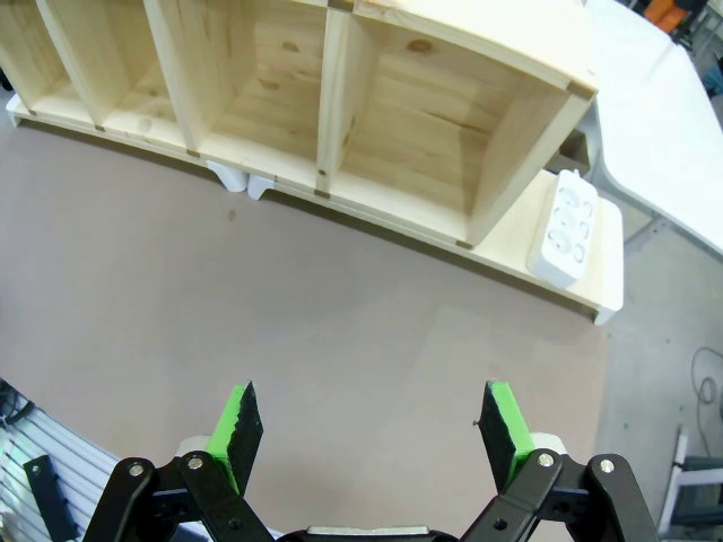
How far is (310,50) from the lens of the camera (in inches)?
19.97

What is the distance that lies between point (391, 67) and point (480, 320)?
0.361 metres

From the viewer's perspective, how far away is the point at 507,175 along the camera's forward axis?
1.303ft

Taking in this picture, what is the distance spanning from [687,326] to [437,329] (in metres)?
1.970

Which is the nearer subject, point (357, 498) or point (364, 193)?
point (357, 498)

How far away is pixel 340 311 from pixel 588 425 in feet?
1.271

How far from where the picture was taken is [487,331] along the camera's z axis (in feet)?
1.741

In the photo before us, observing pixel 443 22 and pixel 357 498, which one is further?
pixel 357 498

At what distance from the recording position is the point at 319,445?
449 millimetres

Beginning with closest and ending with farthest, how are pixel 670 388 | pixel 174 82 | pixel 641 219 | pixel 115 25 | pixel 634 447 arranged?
1. pixel 174 82
2. pixel 115 25
3. pixel 634 447
4. pixel 670 388
5. pixel 641 219

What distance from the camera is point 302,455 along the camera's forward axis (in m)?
0.442

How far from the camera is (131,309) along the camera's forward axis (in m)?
0.475

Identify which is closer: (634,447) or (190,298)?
(190,298)

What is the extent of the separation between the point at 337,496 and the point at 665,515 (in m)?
1.789

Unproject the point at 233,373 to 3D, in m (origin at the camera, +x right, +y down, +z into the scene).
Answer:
(-0.154, 0.111, 0.466)

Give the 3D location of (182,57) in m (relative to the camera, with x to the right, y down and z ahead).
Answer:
(-0.194, -0.241, 0.367)

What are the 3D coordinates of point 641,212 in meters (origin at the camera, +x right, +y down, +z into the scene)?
(1.500, -0.363, 1.832)

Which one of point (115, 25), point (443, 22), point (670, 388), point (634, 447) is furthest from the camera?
point (670, 388)

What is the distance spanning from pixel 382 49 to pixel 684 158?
0.874 metres

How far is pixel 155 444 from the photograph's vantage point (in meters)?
0.418

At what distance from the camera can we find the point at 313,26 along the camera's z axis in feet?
1.535

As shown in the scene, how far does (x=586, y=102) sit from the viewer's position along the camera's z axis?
261 millimetres

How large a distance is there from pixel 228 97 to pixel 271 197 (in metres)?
0.158
